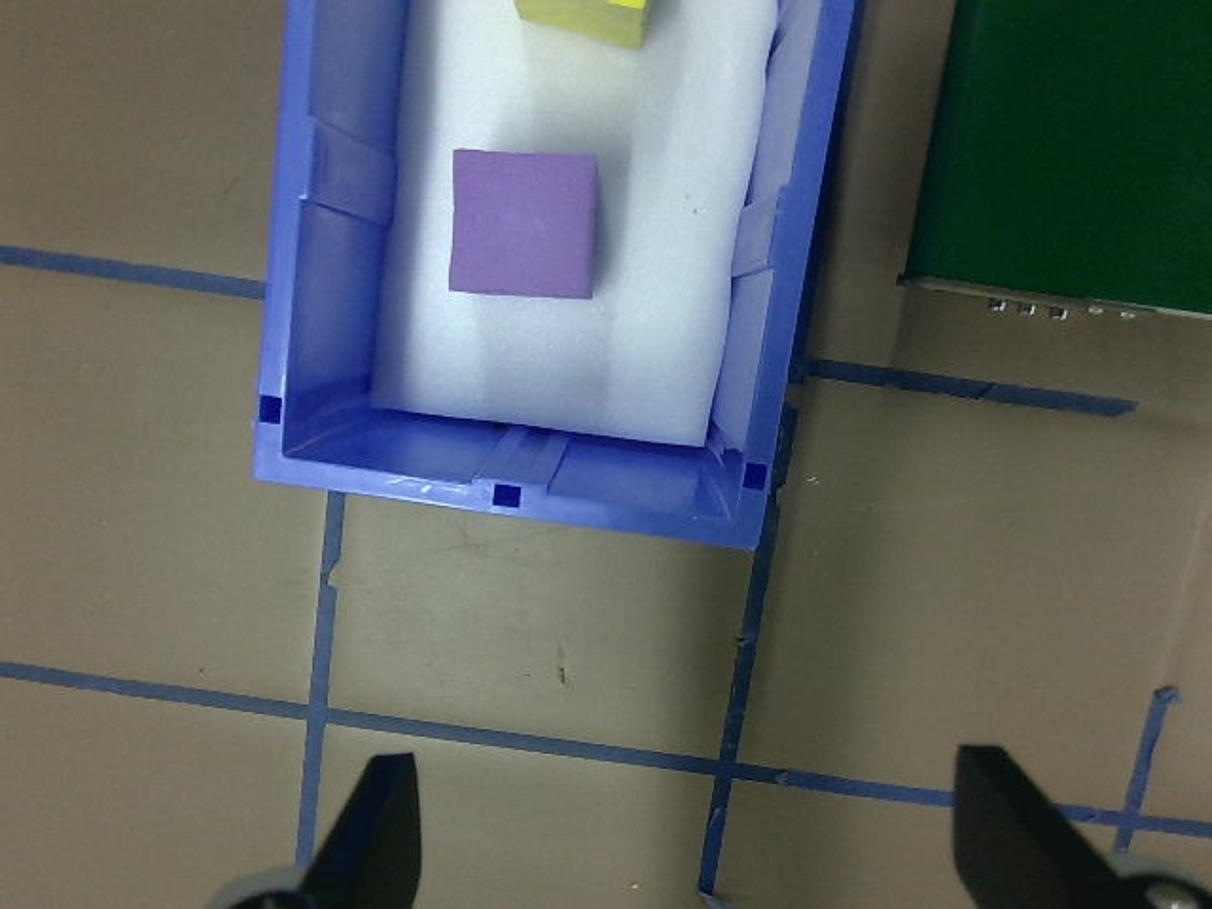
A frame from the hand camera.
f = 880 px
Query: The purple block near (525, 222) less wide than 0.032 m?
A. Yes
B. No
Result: B
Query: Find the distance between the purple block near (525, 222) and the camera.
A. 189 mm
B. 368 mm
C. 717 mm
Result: B
